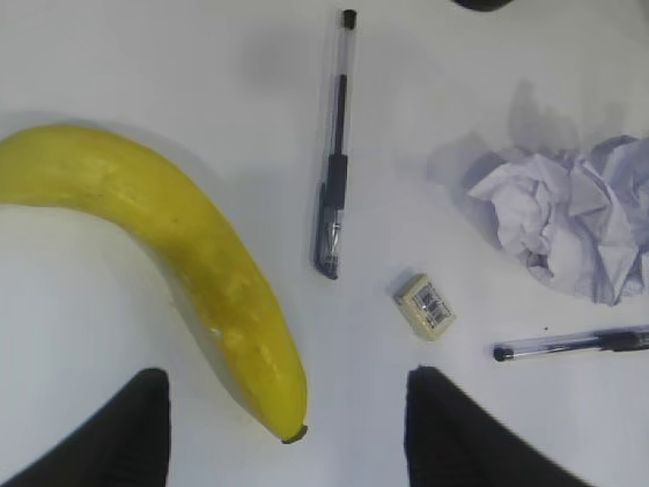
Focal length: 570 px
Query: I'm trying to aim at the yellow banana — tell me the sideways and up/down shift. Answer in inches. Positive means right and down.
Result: [-3.1, -0.9]
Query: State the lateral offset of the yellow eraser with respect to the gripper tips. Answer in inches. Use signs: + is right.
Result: 3.2
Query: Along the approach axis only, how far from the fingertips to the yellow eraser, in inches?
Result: 7.3
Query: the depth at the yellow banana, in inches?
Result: 9.1
